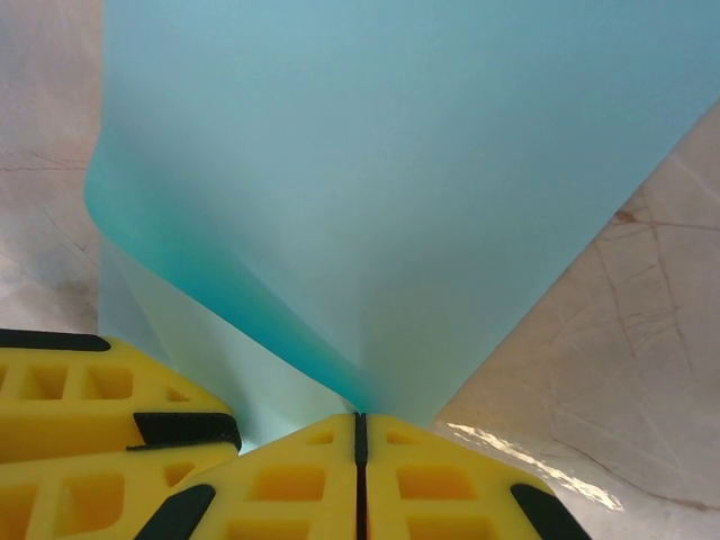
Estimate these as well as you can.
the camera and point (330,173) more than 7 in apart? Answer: Nope.
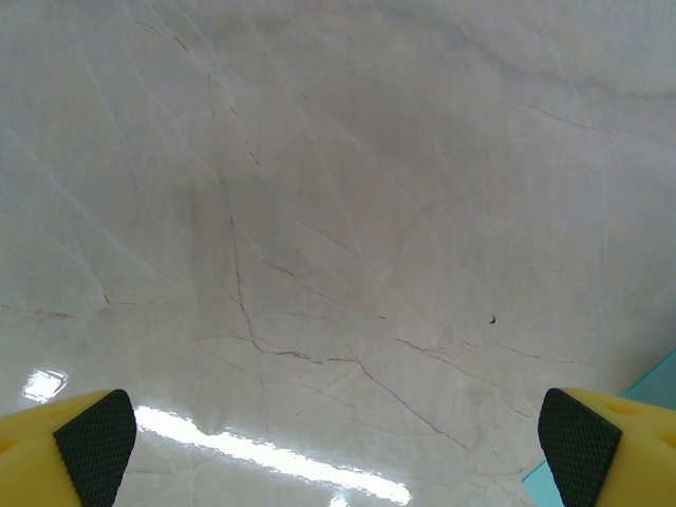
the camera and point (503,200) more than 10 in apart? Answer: Nope.
